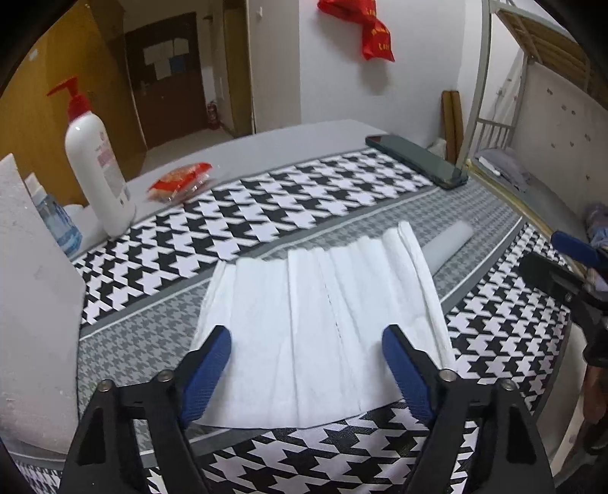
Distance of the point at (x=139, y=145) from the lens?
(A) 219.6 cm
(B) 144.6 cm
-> (A) 219.6 cm
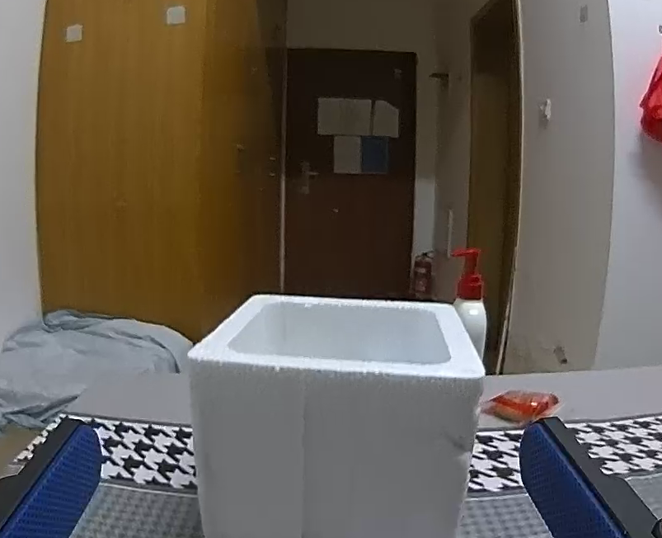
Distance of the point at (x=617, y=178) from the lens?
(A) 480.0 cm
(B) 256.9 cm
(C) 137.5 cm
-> (C) 137.5 cm
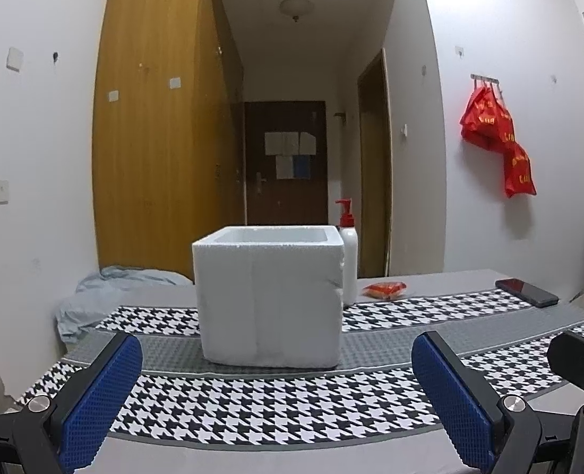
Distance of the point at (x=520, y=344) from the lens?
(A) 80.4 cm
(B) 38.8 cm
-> (B) 38.8 cm
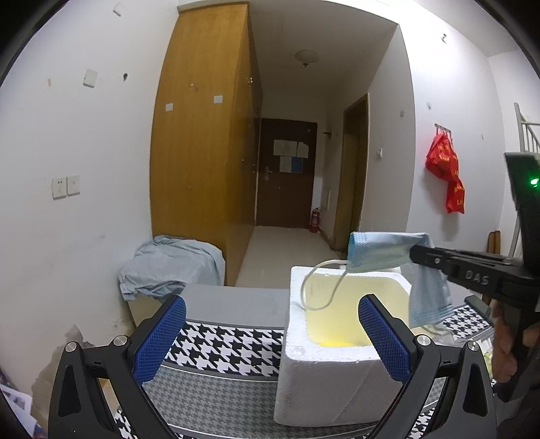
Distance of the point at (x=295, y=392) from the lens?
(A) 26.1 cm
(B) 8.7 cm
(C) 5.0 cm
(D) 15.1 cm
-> (D) 15.1 cm
